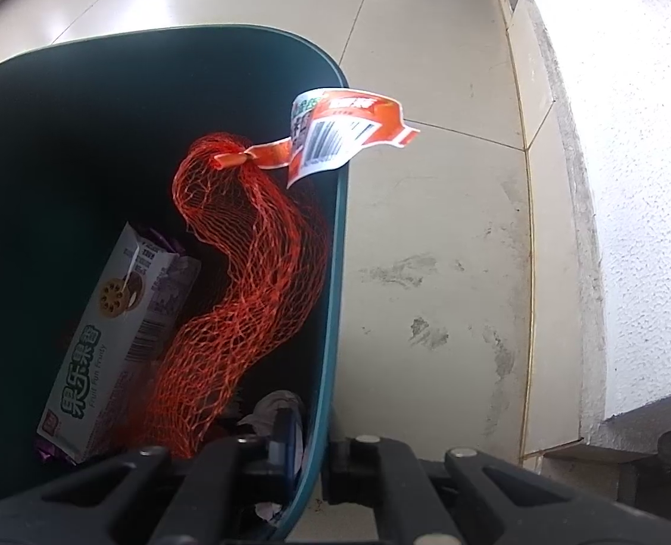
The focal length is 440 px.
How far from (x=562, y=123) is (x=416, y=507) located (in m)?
0.56

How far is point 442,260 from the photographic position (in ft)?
1.60

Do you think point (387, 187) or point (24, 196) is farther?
point (387, 187)

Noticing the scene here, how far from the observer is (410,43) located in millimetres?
718

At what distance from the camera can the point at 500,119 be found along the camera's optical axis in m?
0.63

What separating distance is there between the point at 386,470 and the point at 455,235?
0.45m

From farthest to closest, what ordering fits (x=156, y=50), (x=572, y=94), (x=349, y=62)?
(x=349, y=62) > (x=572, y=94) > (x=156, y=50)

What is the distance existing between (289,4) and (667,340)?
0.84m

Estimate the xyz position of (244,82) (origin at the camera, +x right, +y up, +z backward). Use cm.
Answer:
(-4.4, 9.6, -20.5)

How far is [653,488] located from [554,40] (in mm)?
631

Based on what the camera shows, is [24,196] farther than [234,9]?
No

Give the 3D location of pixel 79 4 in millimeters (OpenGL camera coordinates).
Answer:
(-593, 671, -798)

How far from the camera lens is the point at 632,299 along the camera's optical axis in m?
0.32

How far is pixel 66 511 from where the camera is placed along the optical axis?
0.06 m

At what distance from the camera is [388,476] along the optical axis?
0.269 ft

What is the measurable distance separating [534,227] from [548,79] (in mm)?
230

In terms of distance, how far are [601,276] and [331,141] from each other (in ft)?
1.15

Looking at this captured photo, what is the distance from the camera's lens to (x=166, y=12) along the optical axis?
745 millimetres

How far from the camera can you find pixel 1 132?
0.21m

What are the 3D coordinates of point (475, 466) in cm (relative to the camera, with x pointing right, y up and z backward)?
(3.0, -4.0, -8.5)

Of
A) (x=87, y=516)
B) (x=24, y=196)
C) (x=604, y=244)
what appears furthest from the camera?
(x=604, y=244)

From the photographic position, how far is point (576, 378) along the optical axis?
0.34 metres

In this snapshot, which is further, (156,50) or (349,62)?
(349,62)
